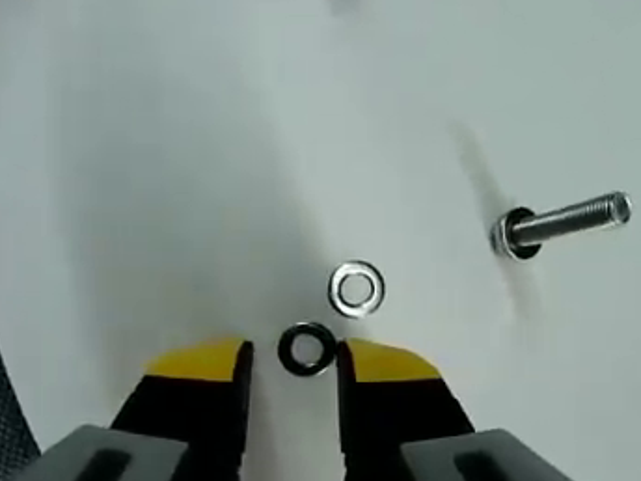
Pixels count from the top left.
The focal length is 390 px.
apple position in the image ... apple not visible
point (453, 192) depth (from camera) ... 5.6 inches
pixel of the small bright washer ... (356, 288)
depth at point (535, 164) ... 5.8 inches
